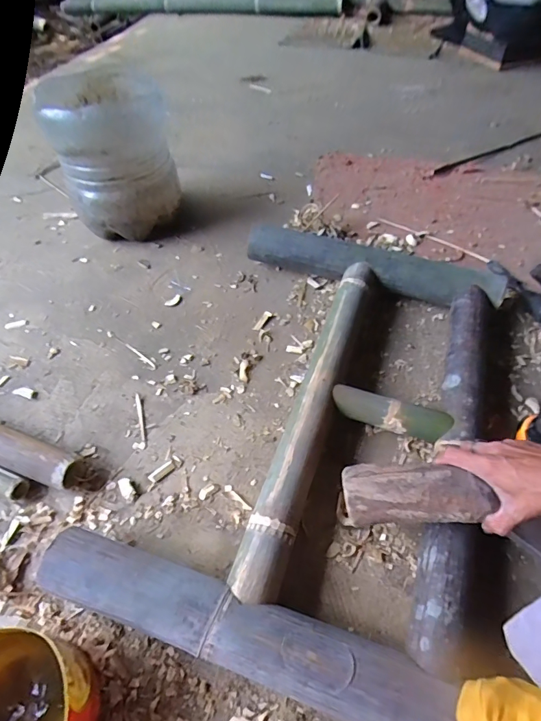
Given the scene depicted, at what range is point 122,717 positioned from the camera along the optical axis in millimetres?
417

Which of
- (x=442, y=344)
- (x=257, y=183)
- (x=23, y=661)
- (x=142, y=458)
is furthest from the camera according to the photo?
(x=257, y=183)

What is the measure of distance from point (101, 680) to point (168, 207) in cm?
78.2

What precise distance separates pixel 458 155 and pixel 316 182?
1.483 ft

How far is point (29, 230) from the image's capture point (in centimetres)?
91.8

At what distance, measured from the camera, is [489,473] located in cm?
41.3

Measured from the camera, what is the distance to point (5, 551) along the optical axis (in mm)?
509

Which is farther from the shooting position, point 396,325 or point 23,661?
point 396,325

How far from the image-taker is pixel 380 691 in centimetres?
37.6

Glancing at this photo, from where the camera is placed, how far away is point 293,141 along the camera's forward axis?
1188 millimetres

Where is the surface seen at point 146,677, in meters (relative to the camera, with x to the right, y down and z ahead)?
(-0.131, 0.336, 0.439)

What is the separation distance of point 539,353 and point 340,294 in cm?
33.7

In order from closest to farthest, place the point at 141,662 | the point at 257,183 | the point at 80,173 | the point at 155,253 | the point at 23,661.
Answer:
the point at 23,661, the point at 141,662, the point at 80,173, the point at 155,253, the point at 257,183

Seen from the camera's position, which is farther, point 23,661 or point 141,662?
point 141,662

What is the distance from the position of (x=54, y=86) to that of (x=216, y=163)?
440 mm

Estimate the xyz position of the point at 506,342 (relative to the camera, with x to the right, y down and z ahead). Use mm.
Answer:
(396, -30, 692)

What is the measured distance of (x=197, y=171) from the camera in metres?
1.108

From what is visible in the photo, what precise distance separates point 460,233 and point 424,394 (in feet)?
1.349

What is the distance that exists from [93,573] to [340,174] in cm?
97.4

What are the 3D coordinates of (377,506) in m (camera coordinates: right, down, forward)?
(0.116, 0.157, 0.447)

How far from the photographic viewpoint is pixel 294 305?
76.9 cm

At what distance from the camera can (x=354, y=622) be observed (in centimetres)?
46.7

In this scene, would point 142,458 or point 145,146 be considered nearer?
point 142,458
